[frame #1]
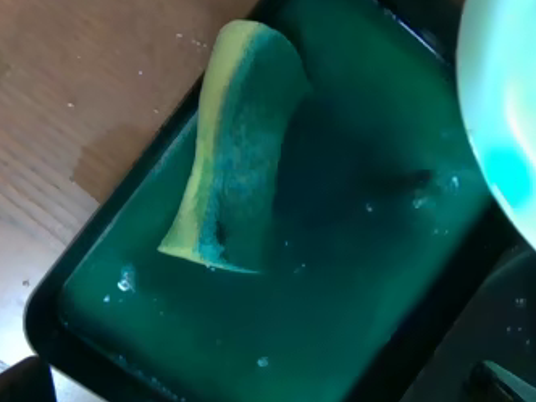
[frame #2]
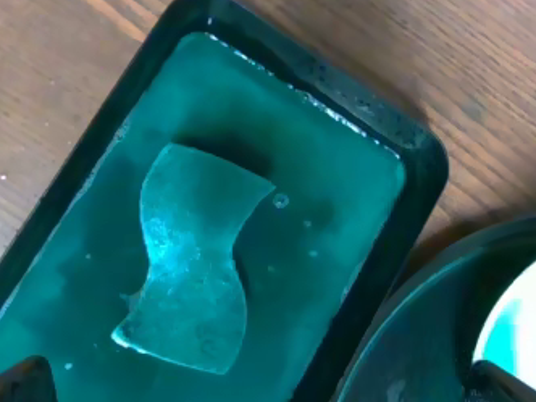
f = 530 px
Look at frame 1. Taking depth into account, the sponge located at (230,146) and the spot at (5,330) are 16.3cm apart.
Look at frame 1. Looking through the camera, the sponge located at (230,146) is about 24.5cm away.
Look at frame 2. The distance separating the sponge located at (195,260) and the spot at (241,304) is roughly 3.5cm.
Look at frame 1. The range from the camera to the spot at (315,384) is 31.3cm.
